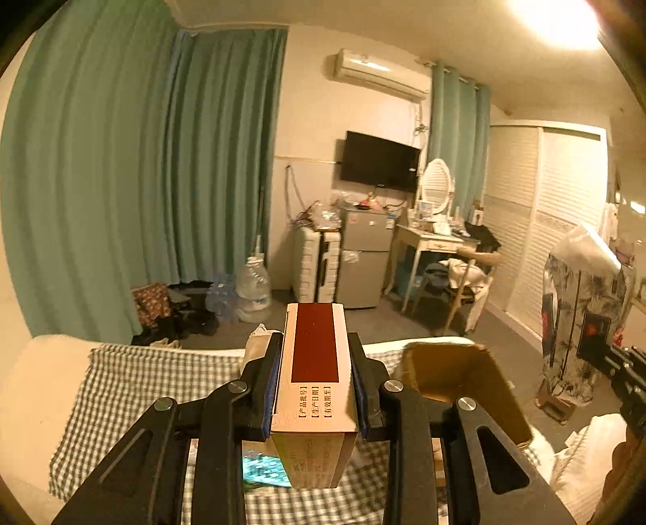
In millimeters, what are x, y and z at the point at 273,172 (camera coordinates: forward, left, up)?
(1852, 315, 836)

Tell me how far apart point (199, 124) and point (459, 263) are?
2.30 metres

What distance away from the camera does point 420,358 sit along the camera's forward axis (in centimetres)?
47.8

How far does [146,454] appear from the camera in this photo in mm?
45

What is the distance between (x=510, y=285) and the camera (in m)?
1.89

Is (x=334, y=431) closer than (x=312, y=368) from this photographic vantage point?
Yes

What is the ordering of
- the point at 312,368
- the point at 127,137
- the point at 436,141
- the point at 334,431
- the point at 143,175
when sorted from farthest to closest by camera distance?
the point at 436,141, the point at 143,175, the point at 127,137, the point at 312,368, the point at 334,431

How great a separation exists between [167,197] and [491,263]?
8.161 feet

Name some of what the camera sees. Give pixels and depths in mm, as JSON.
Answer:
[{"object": "carton", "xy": [464, 376], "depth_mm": 495}, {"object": "checked cloth", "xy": [121, 388], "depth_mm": 414}]

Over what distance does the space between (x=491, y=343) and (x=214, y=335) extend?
213.5cm

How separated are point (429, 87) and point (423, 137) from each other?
0.52m

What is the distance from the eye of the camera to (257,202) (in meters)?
1.95

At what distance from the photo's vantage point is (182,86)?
1386 millimetres

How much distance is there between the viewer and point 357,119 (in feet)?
5.77

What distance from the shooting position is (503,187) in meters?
1.87

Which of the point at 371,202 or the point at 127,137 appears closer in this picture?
the point at 127,137

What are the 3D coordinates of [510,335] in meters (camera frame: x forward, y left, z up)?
(1.723, -1.831, -0.538)

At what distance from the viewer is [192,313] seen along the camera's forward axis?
1.64 m
